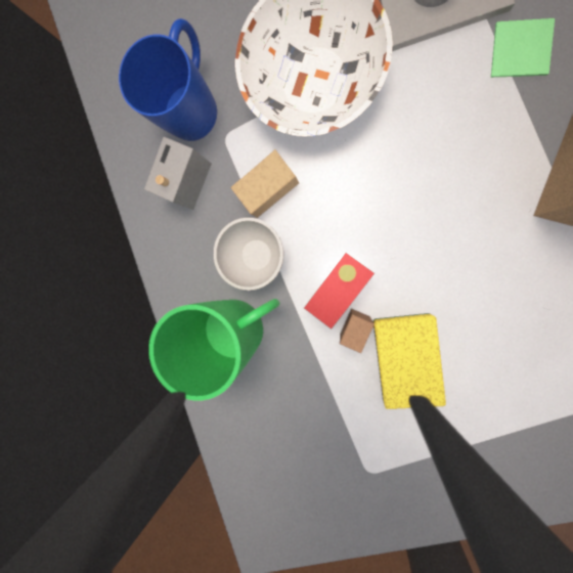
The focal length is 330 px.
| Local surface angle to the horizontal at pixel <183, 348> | 87° |
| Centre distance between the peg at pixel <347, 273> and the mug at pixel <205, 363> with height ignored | 15.9 cm |
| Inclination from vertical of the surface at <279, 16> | 39° |
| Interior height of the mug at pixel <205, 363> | 10.9 cm |
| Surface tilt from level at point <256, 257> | 0° |
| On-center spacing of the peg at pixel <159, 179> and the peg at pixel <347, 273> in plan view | 22.5 cm |
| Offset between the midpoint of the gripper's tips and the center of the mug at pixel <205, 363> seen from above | 12.8 cm |
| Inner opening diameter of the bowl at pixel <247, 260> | 7.4 cm |
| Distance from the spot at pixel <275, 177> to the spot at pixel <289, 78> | 12.6 cm |
